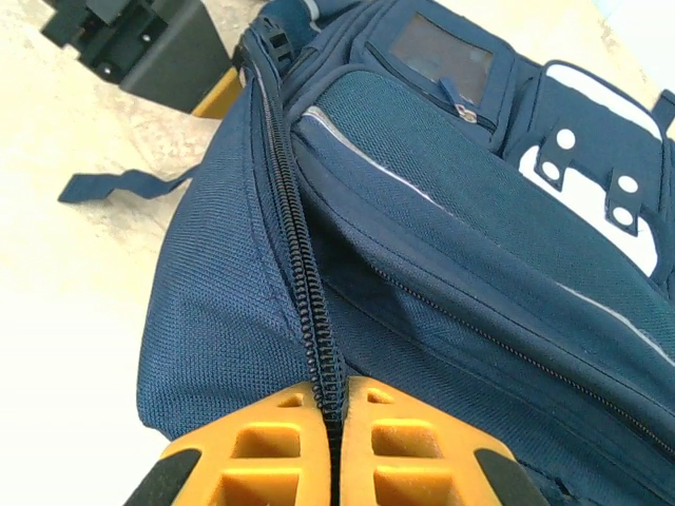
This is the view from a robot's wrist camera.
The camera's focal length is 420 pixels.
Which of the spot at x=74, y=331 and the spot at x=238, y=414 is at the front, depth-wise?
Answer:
the spot at x=238, y=414
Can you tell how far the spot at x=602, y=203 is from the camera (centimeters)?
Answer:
about 29.6 centimeters
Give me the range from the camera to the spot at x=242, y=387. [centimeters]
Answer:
about 11.3 centimeters
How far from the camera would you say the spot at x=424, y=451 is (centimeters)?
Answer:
about 7.1 centimeters
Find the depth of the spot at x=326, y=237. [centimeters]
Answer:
about 17.3 centimeters
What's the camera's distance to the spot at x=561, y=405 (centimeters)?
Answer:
about 17.9 centimeters
